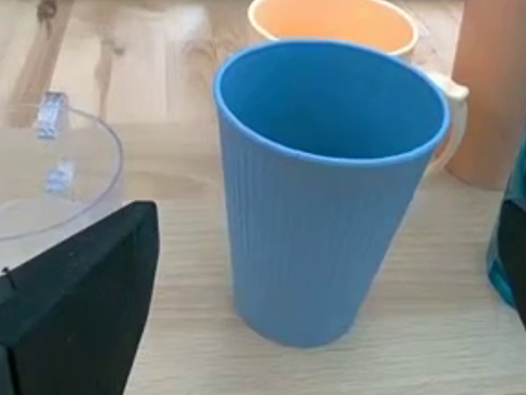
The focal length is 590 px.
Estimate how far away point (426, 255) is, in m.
0.292
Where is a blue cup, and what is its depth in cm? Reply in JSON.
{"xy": [333, 117], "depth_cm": 24.9}
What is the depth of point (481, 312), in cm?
26.5
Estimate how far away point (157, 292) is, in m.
0.259
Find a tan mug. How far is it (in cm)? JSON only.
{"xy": [301, 11], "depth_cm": 33.0}
